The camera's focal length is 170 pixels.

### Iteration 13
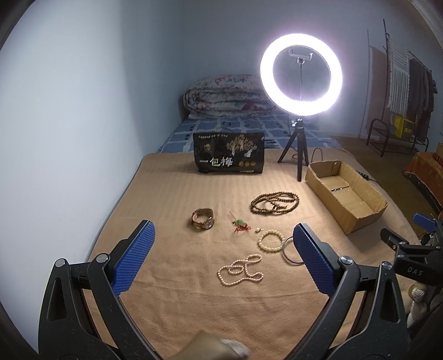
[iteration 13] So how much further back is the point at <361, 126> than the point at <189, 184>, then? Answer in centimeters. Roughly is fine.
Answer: About 114 cm.

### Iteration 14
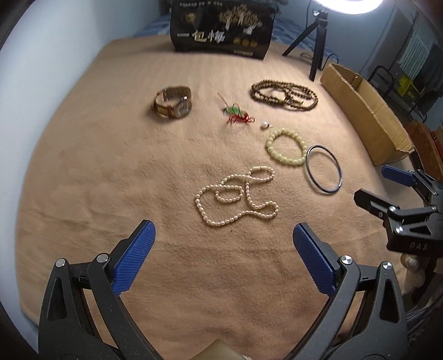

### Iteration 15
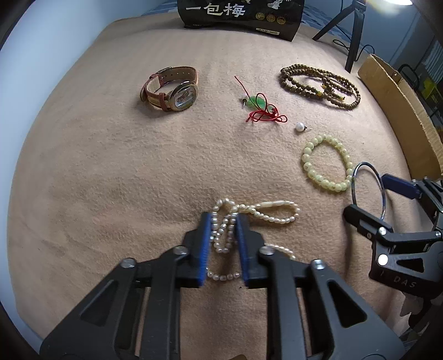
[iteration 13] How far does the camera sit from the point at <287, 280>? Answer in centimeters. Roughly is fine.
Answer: About 27 cm.
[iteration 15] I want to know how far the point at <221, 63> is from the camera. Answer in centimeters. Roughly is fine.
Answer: About 19 cm.
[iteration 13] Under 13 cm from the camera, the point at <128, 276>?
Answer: Yes.
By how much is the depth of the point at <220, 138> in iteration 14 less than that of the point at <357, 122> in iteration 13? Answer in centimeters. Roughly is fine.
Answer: 146 cm.
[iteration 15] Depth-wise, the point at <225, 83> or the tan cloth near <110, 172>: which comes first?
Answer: The tan cloth near <110, 172>.
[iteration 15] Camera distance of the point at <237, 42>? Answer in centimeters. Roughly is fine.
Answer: About 22 cm.
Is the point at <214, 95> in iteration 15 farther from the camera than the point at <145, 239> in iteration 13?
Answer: Yes.
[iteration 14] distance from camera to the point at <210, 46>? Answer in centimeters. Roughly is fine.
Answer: About 32 cm.
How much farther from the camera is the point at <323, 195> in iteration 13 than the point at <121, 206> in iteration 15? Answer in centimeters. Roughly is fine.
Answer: 30 cm.
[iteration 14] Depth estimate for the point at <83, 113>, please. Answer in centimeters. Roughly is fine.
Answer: About 22 cm.
